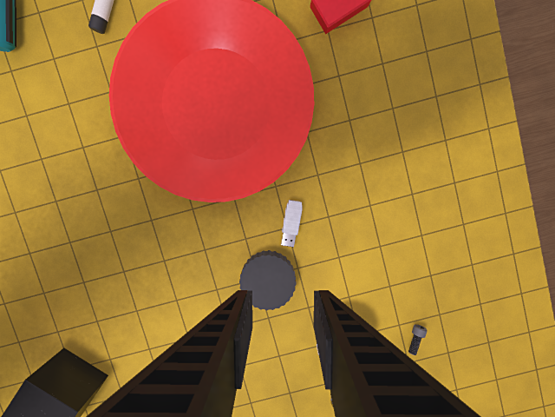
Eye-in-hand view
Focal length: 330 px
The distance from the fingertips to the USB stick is 0.181 m.
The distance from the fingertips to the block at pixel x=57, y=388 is 0.276 m.
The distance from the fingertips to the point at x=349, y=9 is 0.262 m.
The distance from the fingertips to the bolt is 0.248 m.
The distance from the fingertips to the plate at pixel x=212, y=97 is 0.228 m.
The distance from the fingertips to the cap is 0.178 m.
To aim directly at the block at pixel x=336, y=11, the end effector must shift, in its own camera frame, up.
